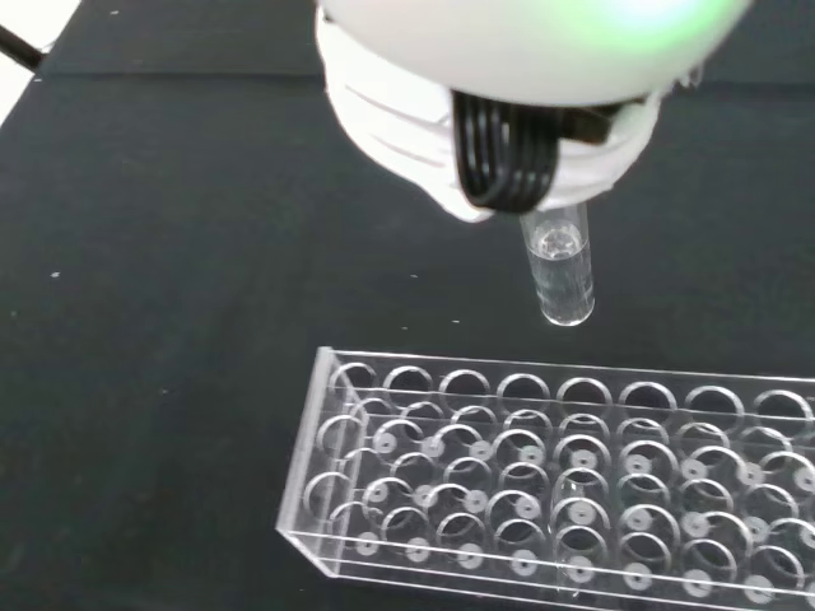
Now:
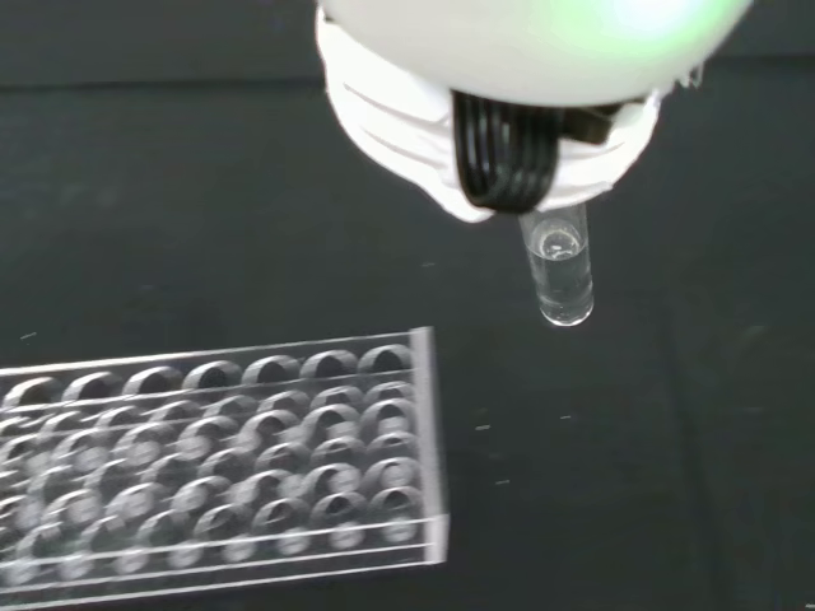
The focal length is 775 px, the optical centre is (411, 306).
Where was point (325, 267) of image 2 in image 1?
[770, 292]
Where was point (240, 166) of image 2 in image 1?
[668, 172]
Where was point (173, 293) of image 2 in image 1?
[601, 299]
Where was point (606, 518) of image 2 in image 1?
out of view
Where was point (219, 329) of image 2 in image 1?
[651, 343]
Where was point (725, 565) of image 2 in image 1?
out of view
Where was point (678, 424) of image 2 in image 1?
out of view
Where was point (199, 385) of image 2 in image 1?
[634, 399]
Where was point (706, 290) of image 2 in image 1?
out of view
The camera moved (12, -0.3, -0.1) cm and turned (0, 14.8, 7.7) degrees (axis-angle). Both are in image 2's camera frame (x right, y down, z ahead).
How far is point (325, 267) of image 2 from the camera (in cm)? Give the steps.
In image 1: (770, 292)
Lens distortion: small
Corrected for the turn = (770, 292) rotated by (0, -14.8, -7.7) degrees = (544, 262)
Disparity in x = 544 − 325 = 219 px
Pixels from centre = 544 − 411 = 133 px
Depth = (focal length × move right − pixels from centre × move ahead) ÷ disparity = (775 × 12 − 133 × (-0.1)) ÷ 219 = (9300 − (-13.3)) ÷ 219 = 9313.3 ÷ 219 = 42.5 cm
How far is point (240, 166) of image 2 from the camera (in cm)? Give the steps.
In image 1: (668, 172)
Lens distortion: small
Corrected for the turn = (668, 172) rotated by (0, -14.8, -7.7) degrees = (441, 160)
Disparity in x = 441 − 240 = 201 px
Pixels from centre = 441 − 411 = 30 px
Depth = (focal length × move right − pixels from centre × move ahead) ÷ disparity = (775 × 12 − 30 × (-0.1)) ÷ 201 = (9300 − (-3)) ÷ 201 = 9303 ÷ 201 = 46.3 cm
